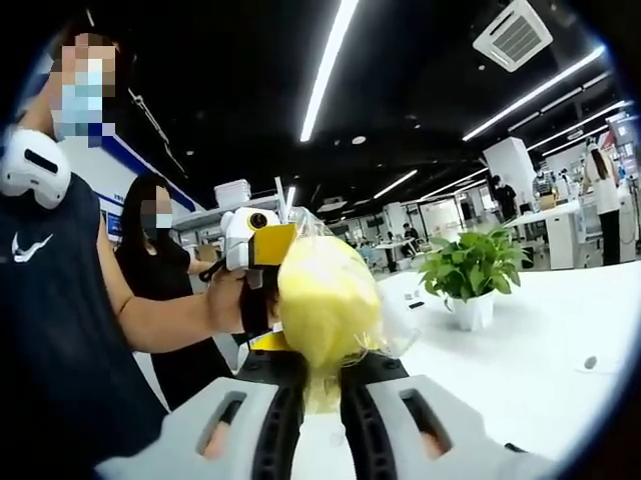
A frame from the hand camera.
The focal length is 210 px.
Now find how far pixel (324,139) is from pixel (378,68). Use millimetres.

1483

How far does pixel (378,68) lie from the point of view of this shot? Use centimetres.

167.5

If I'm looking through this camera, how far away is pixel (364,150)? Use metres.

3.543

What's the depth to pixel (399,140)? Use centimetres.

336.7

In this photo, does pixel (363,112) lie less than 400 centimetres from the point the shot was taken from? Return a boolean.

true

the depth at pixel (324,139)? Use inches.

118.4

